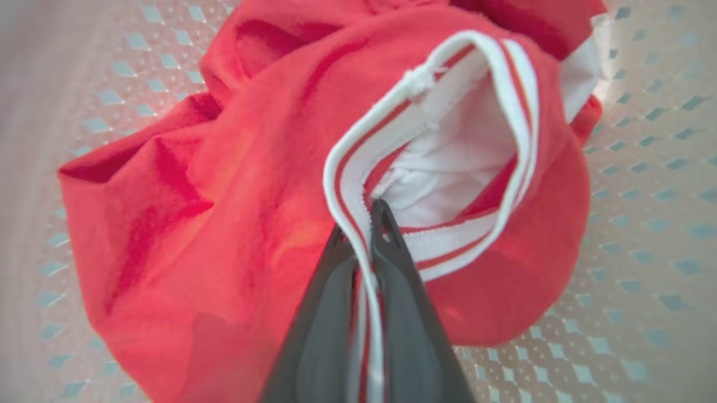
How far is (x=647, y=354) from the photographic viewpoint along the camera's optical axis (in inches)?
3.52

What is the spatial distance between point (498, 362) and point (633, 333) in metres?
0.068

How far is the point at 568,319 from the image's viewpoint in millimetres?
124

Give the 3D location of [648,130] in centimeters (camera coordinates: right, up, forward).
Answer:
(13.8, 3.0, 12.3)

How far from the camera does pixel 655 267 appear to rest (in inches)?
3.94

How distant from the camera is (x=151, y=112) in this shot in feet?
0.382

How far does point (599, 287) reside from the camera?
11.8cm

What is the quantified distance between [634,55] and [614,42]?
0.011 meters

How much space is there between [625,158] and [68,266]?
0.256 meters

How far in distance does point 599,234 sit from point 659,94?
0.071 meters

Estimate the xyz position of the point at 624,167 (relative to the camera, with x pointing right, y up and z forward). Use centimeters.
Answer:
(13.1, 1.3, 12.9)

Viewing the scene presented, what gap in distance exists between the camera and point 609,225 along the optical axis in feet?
0.413

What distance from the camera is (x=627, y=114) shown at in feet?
0.438

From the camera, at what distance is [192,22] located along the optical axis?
0.372 feet

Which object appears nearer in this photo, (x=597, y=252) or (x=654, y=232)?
(x=654, y=232)

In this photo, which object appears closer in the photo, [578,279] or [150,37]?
[150,37]
